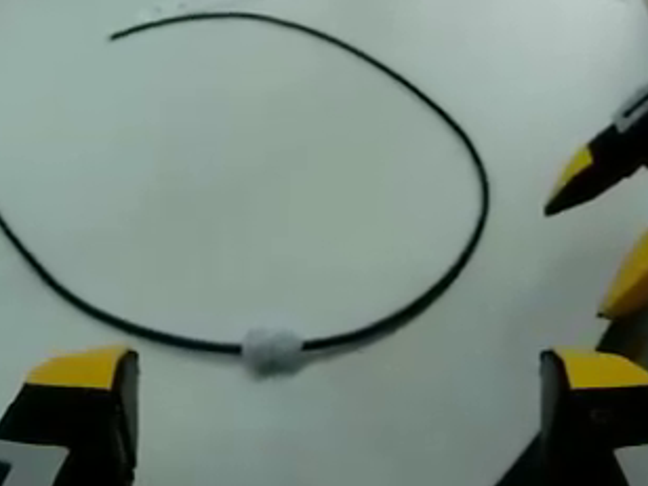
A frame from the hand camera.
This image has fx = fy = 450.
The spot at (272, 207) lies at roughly 31.7 centimetres from the camera.
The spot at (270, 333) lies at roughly 24.0 centimetres from the camera.
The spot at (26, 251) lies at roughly 26.5 centimetres from the camera.
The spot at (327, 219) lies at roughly 31.5 centimetres from the camera.
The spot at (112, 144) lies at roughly 34.3 centimetres from the camera.
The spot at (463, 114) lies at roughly 40.9 centimetres from the camera.
